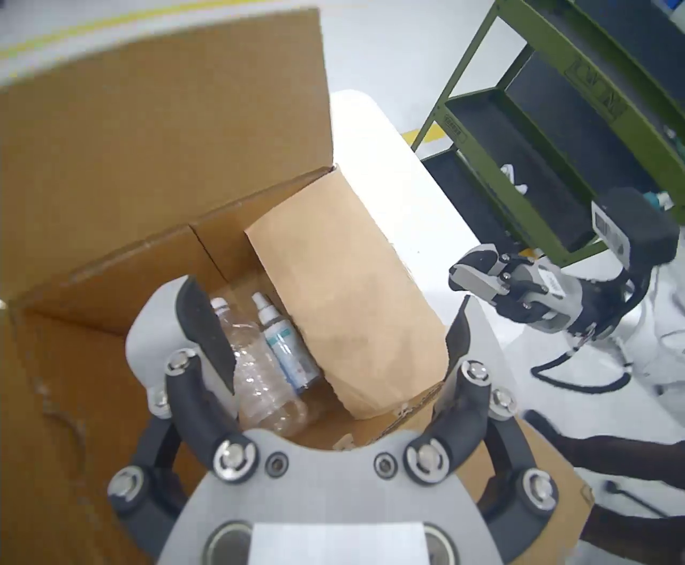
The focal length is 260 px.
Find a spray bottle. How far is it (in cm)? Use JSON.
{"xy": [284, 349], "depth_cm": 31.7}
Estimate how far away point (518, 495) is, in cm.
6.3
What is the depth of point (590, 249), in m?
0.68
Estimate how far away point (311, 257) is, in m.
0.26
